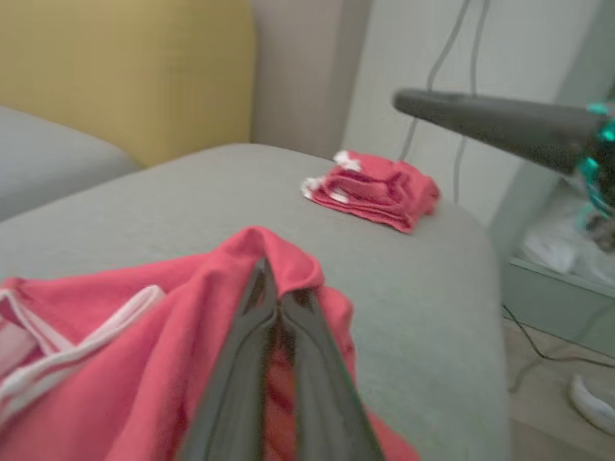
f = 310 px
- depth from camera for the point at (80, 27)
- About 53.6 centimetres
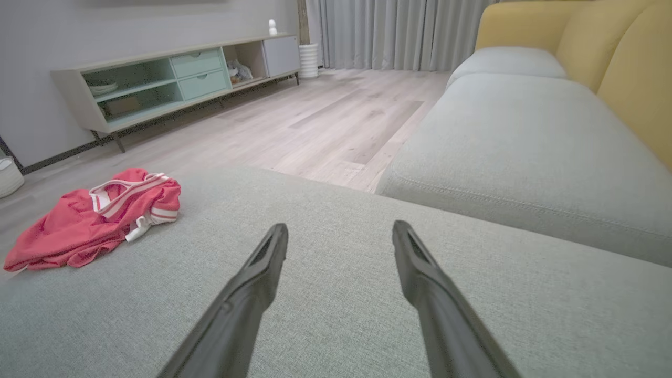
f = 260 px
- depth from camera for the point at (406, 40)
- About 319.0 centimetres
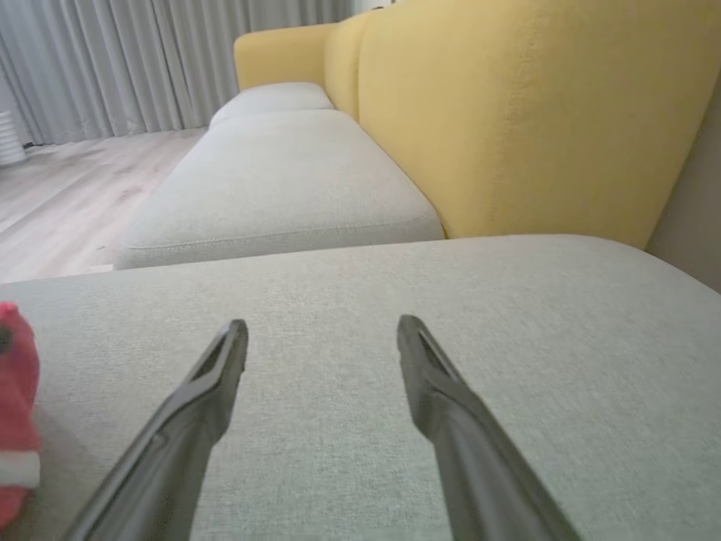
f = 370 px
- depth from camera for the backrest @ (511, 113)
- About 53.0 centimetres
